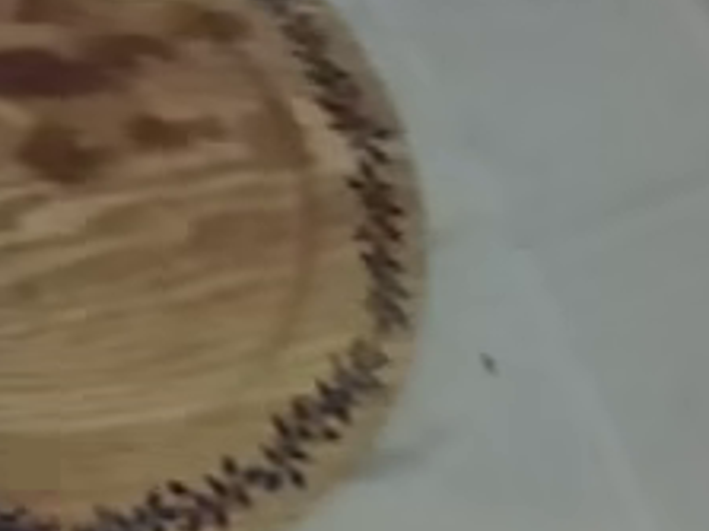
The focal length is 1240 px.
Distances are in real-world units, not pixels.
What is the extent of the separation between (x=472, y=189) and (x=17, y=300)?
21.2 cm

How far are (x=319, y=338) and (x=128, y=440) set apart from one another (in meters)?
0.088

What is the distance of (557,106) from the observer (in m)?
0.591

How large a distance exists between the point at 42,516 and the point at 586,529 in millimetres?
233

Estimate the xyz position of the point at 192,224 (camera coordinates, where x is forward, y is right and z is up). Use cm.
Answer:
(48.8, -6.4, 1.6)

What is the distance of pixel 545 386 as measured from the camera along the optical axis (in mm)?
531

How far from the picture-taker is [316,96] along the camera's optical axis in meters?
0.528

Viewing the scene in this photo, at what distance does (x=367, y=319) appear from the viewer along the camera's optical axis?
0.494 m

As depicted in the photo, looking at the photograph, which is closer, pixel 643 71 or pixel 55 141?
pixel 55 141

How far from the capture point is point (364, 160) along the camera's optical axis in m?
0.523

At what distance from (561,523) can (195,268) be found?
0.186 metres

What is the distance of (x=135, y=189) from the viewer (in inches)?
19.02

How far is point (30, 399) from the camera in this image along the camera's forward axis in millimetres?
434

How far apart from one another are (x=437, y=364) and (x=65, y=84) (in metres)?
0.191

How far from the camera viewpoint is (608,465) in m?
0.530

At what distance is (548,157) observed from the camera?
57.6cm

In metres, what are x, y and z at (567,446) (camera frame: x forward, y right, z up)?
(0.525, 0.092, -0.078)

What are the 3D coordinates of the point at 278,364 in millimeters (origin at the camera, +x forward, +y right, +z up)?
(475, -29, -38)

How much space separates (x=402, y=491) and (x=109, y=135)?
18.4 cm
